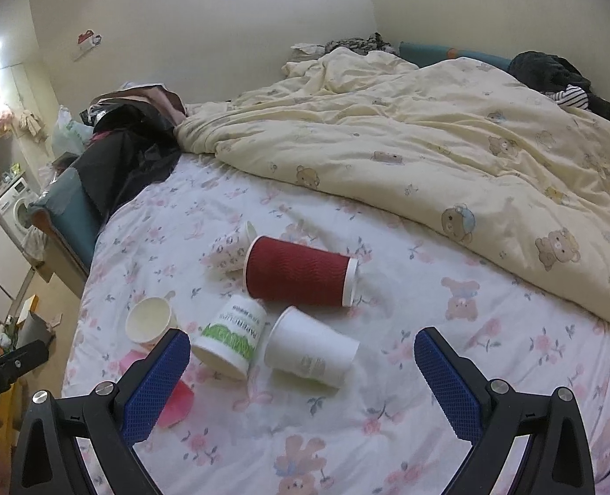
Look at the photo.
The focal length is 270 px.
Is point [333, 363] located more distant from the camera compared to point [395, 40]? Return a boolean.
false
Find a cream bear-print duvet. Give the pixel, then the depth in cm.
[446, 145], 44.5 cm
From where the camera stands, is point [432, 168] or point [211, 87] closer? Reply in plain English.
Point [432, 168] is in front.
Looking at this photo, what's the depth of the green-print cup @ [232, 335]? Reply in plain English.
Somewhere near 26.1 cm.
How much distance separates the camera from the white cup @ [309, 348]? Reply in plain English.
Maybe 23.7 cm.
